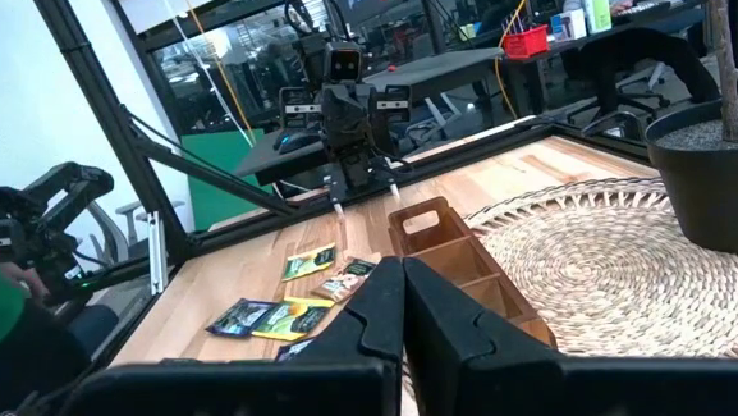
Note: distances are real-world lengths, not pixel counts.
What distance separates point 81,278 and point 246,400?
0.958m

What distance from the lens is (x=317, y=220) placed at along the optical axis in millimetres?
742

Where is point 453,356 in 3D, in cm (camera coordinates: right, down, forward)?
(1.3, 2.3, 6.4)

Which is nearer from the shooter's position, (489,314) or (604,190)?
(489,314)

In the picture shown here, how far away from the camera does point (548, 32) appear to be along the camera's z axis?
93.44 inches

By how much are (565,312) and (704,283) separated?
0.339ft

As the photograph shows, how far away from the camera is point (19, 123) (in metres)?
2.328

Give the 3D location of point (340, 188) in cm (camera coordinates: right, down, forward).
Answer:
(-5.3, -3.6, 78.0)

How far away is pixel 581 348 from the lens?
29.8 cm

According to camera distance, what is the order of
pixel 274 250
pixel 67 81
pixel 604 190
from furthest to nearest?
pixel 67 81 → pixel 274 250 → pixel 604 190

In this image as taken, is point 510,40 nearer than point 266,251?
No

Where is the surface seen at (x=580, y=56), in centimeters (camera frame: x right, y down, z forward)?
(131.2, -93.9, 255.3)

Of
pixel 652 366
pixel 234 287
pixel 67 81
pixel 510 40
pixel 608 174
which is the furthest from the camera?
pixel 67 81

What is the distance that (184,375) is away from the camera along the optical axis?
3.4 centimetres

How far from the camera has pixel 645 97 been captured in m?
2.846

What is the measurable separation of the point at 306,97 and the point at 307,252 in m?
0.228

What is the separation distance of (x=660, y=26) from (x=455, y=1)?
1.683 meters

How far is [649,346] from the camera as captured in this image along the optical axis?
0.922 ft

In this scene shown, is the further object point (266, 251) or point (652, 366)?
point (266, 251)

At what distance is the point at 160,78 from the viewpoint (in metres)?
3.833

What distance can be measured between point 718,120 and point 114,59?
146.96 inches

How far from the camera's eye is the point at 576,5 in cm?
230.7

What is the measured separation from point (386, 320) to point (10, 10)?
329.9cm
